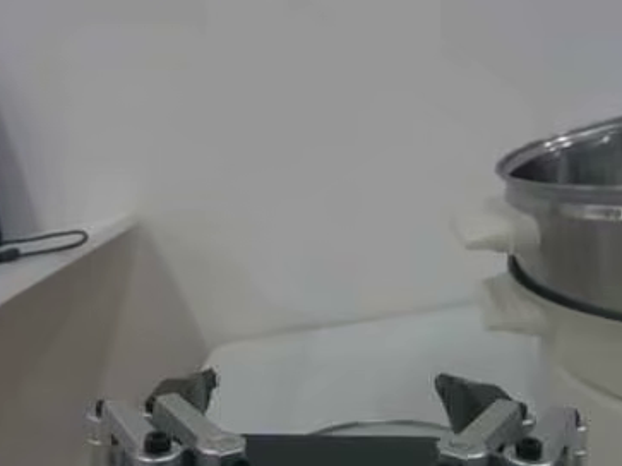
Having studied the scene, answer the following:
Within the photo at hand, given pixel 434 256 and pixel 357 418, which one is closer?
pixel 357 418

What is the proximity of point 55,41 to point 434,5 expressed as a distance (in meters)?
0.474

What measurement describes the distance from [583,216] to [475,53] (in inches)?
16.48

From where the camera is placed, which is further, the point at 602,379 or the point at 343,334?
the point at 343,334

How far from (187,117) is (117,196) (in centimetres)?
14.7

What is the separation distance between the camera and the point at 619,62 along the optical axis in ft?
2.084

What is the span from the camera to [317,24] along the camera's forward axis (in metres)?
0.673

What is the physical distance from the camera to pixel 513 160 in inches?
16.56

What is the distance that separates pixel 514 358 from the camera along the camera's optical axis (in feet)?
1.849

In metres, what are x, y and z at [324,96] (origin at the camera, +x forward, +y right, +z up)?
(0.691, 0.016, 0.166)

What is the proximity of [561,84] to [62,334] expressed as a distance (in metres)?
0.748

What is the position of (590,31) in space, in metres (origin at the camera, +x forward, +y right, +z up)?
(0.633, 0.312, 0.225)

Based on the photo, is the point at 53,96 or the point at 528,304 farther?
the point at 53,96

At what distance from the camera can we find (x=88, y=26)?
0.709 meters

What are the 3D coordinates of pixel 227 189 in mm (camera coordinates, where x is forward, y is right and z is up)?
(736, -110, 57)

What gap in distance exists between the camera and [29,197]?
2.537ft

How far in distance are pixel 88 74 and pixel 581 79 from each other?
0.602m

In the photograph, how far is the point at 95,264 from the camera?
2.579 ft

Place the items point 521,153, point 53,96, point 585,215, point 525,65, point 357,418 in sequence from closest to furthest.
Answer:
point 585,215 < point 521,153 < point 357,418 < point 525,65 < point 53,96

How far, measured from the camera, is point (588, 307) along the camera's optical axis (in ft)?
1.009

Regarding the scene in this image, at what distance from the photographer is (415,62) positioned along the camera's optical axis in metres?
0.668

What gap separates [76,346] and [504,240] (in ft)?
2.269

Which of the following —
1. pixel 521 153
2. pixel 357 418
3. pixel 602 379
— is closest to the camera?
pixel 602 379
